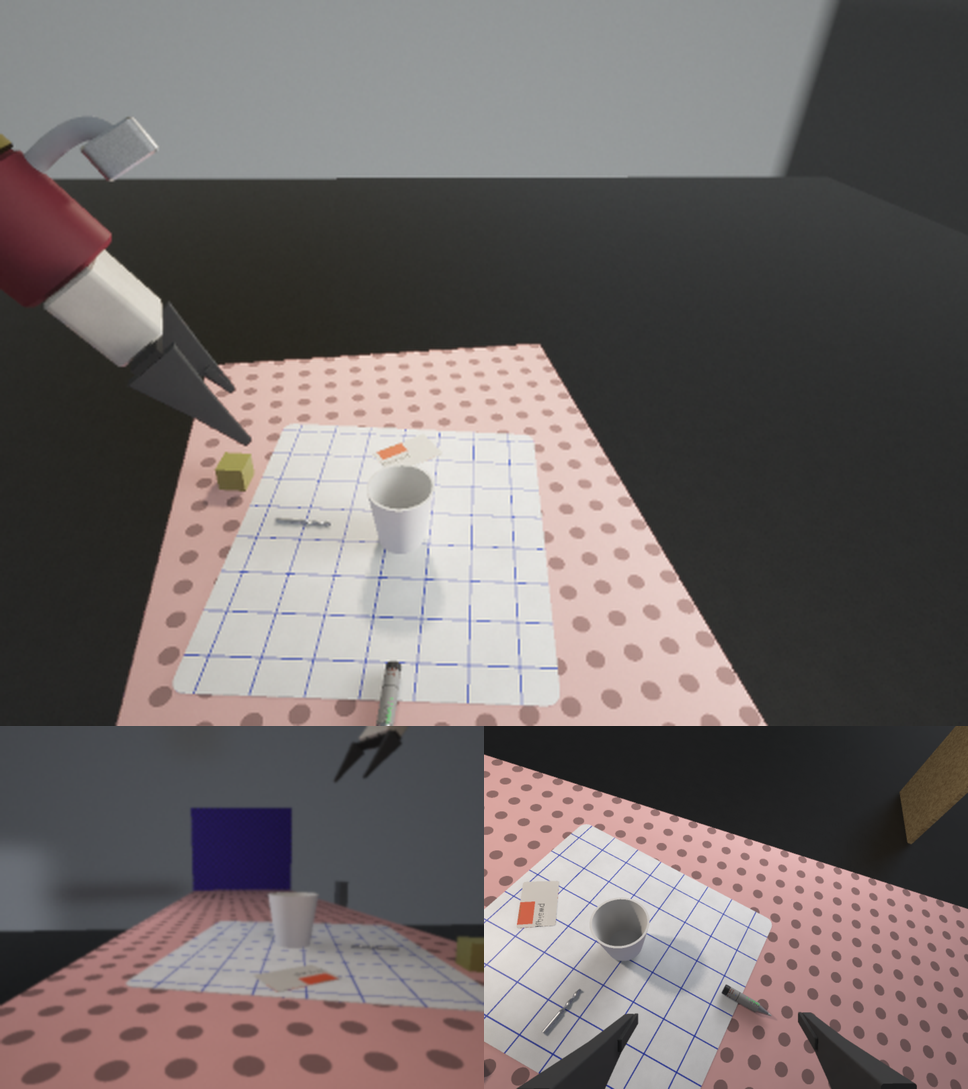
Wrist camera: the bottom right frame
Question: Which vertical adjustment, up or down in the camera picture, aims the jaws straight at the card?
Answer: Up

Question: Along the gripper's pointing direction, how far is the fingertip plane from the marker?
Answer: 0.286 m

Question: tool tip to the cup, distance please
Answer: 0.357 m

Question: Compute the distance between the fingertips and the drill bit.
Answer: 0.340 m

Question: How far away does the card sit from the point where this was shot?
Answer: 0.489 m

